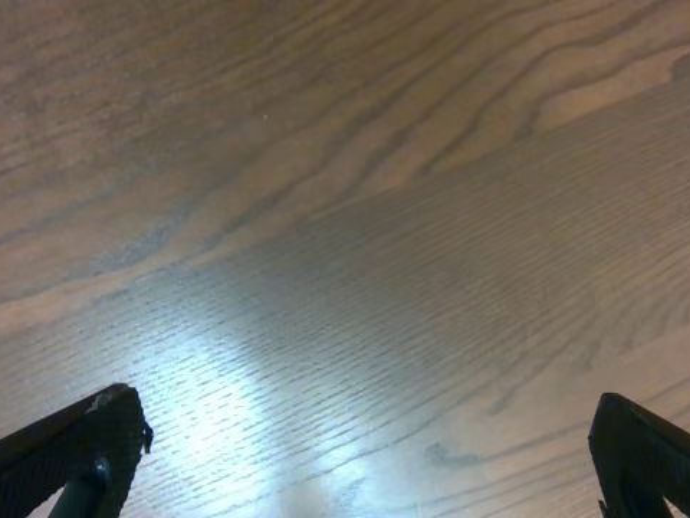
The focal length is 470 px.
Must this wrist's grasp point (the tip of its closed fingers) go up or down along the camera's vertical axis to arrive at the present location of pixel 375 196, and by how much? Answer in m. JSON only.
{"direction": "up", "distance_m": 0.070}

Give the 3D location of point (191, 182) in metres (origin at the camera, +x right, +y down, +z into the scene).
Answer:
(-0.080, -0.040, 0.248)

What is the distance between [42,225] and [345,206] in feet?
0.513

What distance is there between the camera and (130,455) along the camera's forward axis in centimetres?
9.4

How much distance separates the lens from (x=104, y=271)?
251 millimetres

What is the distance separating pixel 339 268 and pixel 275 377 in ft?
0.256

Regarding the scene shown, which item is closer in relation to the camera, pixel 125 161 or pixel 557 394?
pixel 125 161

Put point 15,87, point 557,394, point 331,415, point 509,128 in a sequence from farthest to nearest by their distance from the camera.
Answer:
point 557,394, point 331,415, point 509,128, point 15,87

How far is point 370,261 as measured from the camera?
0.914 feet

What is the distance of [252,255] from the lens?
264mm

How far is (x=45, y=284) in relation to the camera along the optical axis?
0.247 meters

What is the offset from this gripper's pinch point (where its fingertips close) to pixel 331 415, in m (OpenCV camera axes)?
(-0.012, 0.066, 0.205)

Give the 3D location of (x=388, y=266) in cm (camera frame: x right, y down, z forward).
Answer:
(2.7, 0.5, 28.2)

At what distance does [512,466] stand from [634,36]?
0.301 m

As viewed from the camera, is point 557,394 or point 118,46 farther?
point 557,394

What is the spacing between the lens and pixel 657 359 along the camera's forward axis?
0.342 m

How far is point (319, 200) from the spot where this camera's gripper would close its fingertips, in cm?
18.2

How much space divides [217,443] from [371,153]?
199 millimetres

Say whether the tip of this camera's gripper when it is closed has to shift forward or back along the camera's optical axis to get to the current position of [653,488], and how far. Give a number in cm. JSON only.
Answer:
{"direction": "back", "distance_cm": 2.1}

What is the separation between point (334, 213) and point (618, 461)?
20.2 cm

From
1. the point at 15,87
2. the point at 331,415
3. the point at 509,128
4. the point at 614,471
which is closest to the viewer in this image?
the point at 614,471

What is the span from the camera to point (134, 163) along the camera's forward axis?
24.0cm

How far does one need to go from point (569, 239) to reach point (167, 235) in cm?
24.8

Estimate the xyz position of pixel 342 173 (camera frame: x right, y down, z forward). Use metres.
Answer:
(-0.001, -0.048, 0.262)

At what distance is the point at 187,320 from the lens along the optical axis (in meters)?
0.266

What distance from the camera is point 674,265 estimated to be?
12.75 inches

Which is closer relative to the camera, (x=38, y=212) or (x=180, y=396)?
(x=38, y=212)
